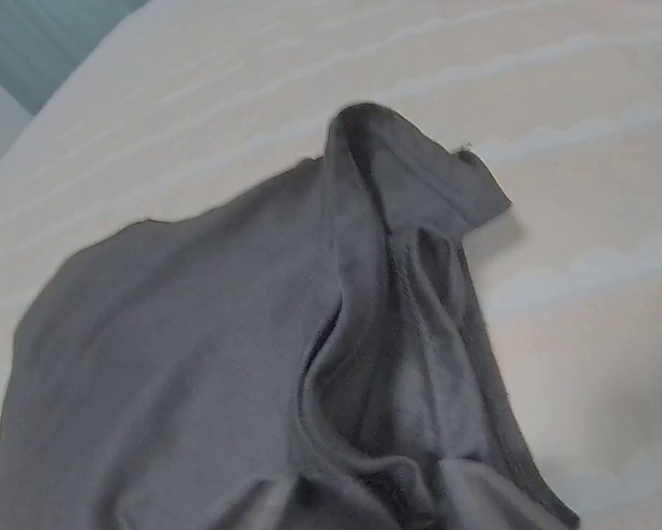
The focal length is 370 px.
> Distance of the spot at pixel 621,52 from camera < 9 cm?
no
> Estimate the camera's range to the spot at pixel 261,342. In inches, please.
6.7 in
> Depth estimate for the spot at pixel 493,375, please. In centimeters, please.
12.3 cm
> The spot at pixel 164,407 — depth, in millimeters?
169 mm
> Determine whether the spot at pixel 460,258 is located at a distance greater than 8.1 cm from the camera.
yes
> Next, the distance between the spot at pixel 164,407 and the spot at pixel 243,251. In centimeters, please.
9.1 cm
